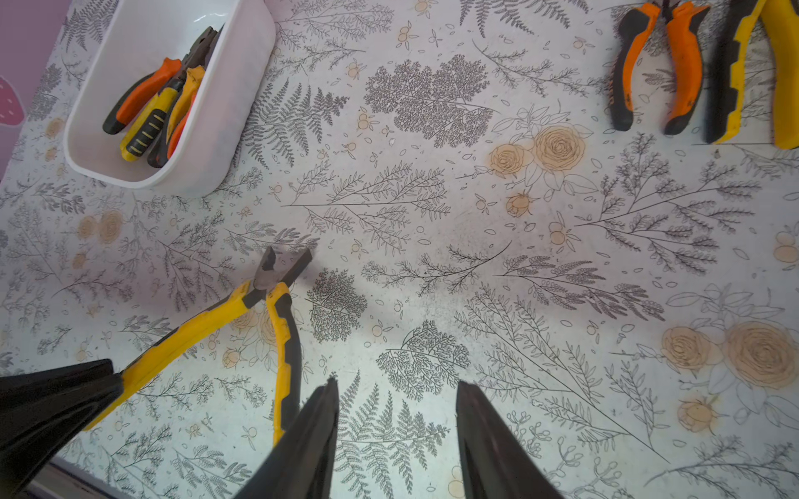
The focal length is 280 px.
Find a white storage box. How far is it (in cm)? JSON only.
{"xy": [154, 30], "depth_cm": 33.3}
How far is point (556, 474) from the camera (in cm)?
19.6
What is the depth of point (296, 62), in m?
0.313
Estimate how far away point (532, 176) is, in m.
0.234
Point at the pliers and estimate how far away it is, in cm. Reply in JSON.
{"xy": [683, 18], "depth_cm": 21.1}
